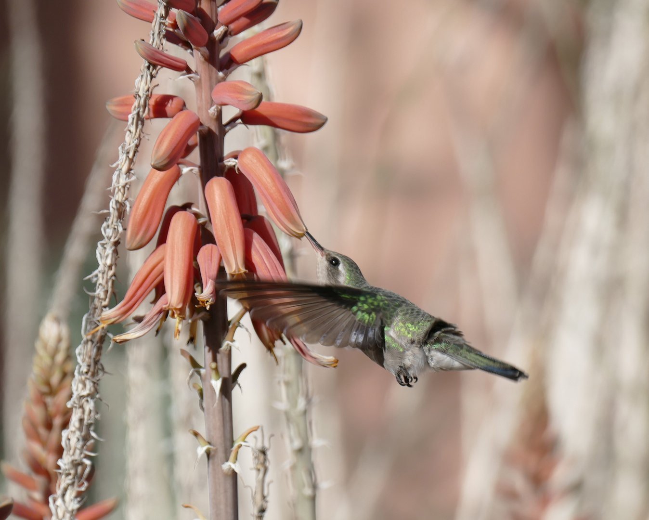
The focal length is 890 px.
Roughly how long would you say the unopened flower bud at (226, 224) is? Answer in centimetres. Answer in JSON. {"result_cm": 3.4}
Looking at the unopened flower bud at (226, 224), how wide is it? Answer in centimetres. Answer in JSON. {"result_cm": 1.0}
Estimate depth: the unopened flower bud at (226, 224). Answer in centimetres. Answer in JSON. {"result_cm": 30.7}
